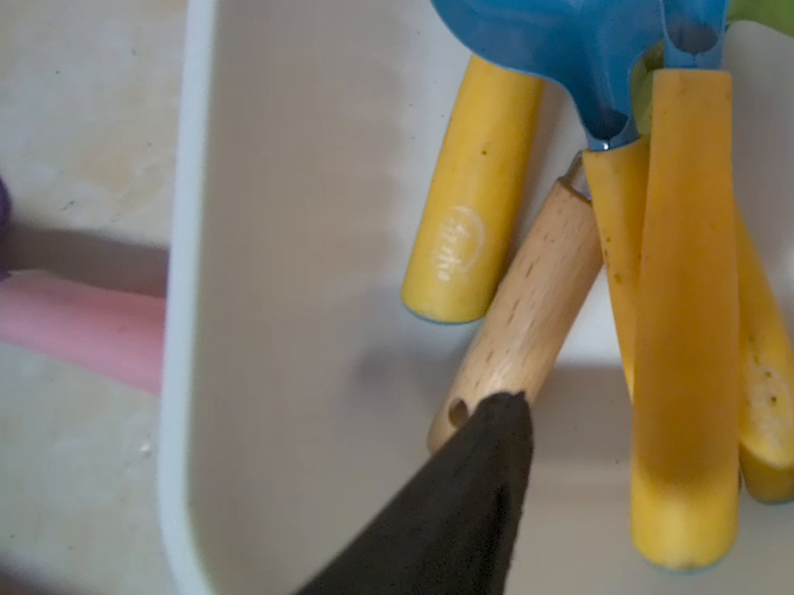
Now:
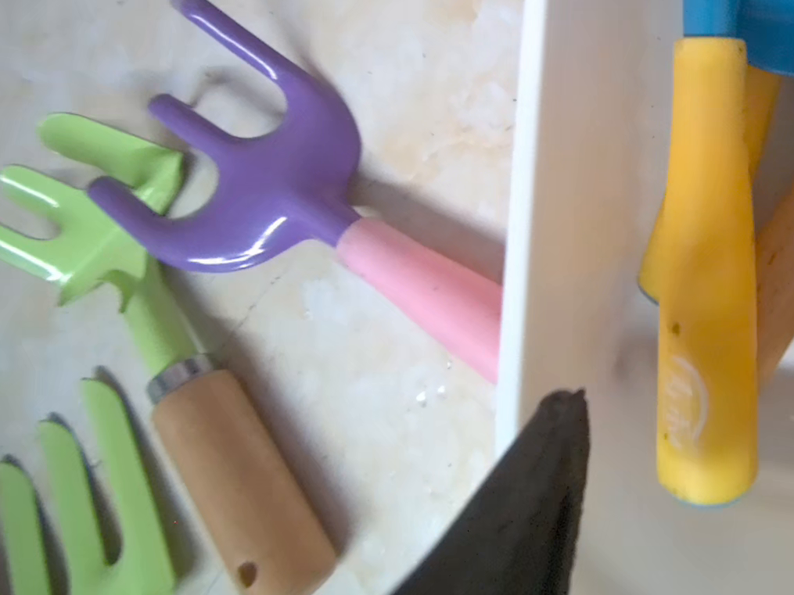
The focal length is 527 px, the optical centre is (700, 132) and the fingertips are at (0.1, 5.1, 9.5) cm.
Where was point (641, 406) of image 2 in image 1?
[406, 424]
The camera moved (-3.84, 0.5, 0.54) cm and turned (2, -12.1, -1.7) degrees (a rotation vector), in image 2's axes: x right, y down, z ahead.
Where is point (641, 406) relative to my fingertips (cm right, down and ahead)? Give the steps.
In image 1: (406, 424)
Lens distortion: small
Without the rotation = (406, 424) rotated by (-2, 12.1, 1.7) degrees = (526, 414)
Disparity in x = 526 − 641 = -115 px
Pixels from centre = 526 − 700 = -174 px
Depth = (focal length × move right − pixels from centre × move ahead) ÷ disparity = (527 × (-3.84) − (-174) × 0.54) ÷ (-115) = (-2023.68 − (-93.96)) ÷ (-115) = -1929.72 ÷ (-115) = 16.8 cm
Right of the camera ≈ -1.9 cm
Down from the camera ≈ 8.2 cm
Offset = (right, down, depth) − fingertips = (-1.9, 8.2, 16.8) − (0.1, 5.1, 9.5) = (-2.0, 3.1, 7.3) cm
If I closed now, would that point be between the fingertips? no
